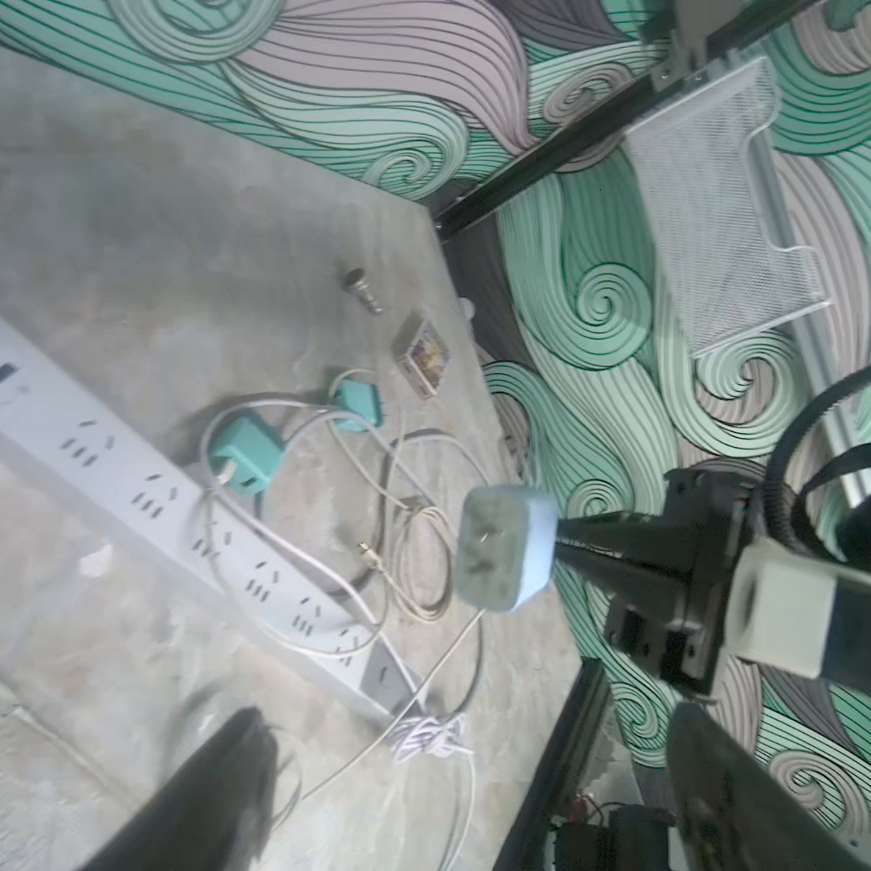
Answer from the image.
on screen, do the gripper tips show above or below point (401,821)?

above

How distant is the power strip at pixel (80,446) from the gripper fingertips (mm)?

275 millimeters

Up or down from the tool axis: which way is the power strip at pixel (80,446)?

down

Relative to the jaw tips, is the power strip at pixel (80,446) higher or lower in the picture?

higher

